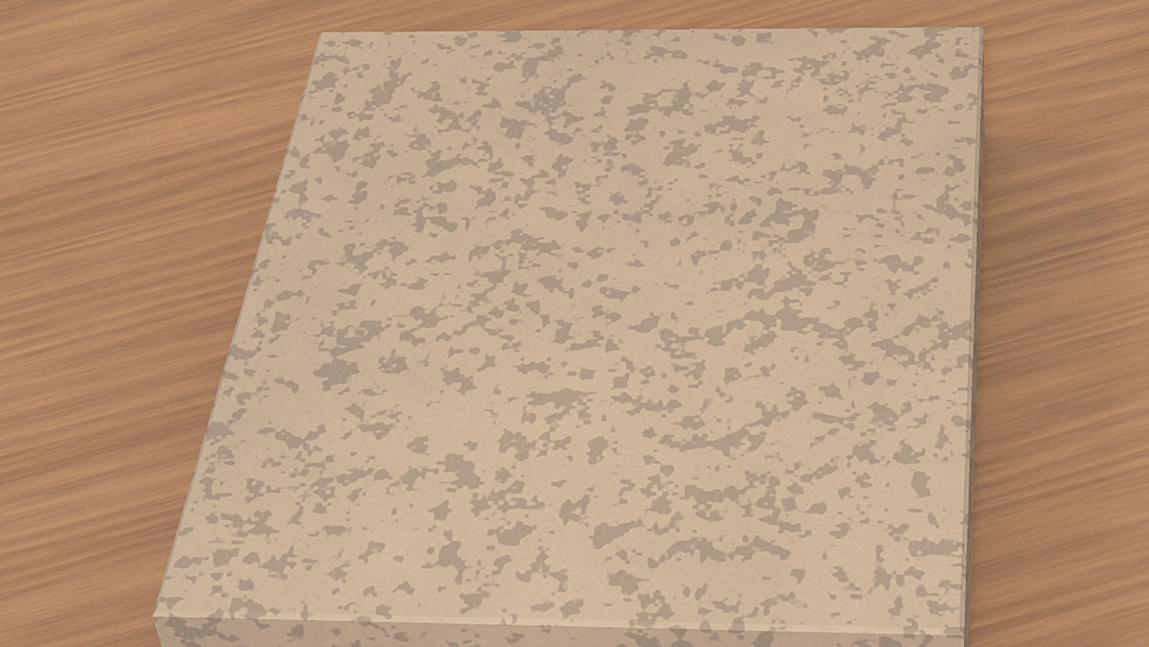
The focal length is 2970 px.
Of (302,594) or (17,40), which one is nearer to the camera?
(302,594)

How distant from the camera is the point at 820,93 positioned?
60.6 centimetres

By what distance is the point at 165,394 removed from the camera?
605mm

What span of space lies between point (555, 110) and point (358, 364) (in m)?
0.080

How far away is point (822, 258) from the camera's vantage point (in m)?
0.569

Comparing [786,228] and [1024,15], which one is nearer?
[786,228]

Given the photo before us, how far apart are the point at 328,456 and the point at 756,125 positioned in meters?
0.118

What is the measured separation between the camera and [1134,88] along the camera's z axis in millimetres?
643

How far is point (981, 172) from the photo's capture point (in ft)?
2.000

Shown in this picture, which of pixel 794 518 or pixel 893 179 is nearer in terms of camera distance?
pixel 794 518

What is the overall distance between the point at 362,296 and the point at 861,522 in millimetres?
114

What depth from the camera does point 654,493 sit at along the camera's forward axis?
52.9cm

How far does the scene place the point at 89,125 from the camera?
67.1cm

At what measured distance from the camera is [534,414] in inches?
21.52

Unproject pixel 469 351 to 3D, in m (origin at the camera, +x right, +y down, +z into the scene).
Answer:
(-0.020, 0.005, 0.561)

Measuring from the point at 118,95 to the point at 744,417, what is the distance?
0.205 metres

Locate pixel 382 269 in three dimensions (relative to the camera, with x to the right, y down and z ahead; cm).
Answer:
(-3.7, -1.1, 58.0)
